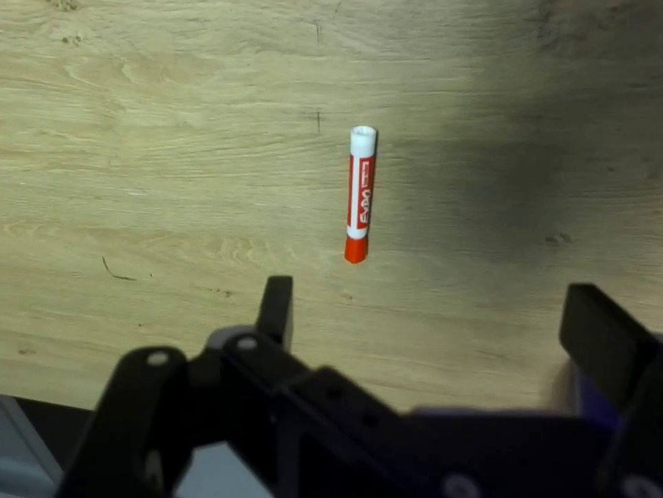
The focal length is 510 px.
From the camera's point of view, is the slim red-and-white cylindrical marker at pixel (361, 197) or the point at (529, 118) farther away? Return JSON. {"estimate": "slim red-and-white cylindrical marker at pixel (361, 197)"}
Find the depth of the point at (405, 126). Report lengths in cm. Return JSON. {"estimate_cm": 35.9}
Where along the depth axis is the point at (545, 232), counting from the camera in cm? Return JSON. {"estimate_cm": 38.5}
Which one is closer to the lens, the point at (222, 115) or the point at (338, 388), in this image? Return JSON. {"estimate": "point at (338, 388)"}
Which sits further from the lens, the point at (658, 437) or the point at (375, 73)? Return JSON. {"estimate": "point at (375, 73)"}
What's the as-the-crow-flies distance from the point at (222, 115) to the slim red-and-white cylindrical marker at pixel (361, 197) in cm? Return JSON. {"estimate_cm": 12.2}
